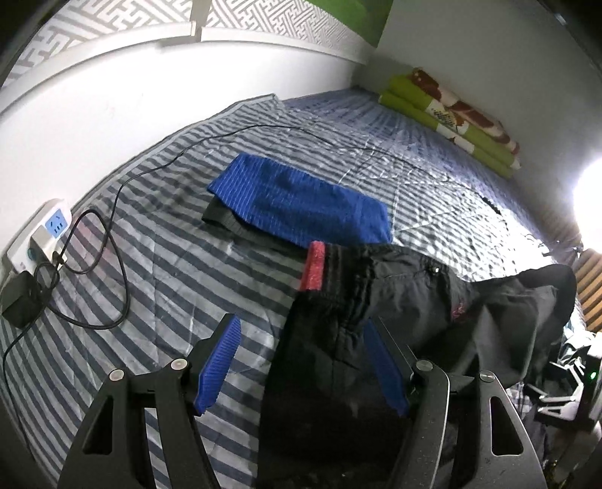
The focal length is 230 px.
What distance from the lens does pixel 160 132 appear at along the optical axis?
1.160ft

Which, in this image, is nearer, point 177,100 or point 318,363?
point 318,363

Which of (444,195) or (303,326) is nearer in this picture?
(303,326)

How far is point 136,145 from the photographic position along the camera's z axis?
12.51 inches

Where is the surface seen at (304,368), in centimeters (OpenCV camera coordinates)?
(0.4, 9.5, 17.7)

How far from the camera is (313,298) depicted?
0.211 metres

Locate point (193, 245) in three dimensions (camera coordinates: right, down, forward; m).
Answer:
(-0.120, -0.010, 0.243)

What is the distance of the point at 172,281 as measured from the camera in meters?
0.212

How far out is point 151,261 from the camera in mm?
219

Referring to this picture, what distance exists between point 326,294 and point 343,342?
0.047 metres

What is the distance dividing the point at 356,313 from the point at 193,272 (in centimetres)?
16.8

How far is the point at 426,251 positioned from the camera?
302 millimetres

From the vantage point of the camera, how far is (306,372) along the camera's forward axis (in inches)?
6.87

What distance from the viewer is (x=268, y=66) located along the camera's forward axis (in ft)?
1.592

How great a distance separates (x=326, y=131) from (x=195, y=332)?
511 mm

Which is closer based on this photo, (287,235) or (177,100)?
(287,235)

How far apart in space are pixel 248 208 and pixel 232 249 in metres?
0.052

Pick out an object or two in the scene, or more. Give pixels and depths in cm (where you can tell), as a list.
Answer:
- black adapter [21,299]
- sheet [151,263]: 21.8 cm
- blue ribbed cloth [301,203]: 27.8 cm
- thin black cable [113,211]
- folded green quilt [452,117]: 89.6 cm
- black shorts [376,301]: 21.8 cm
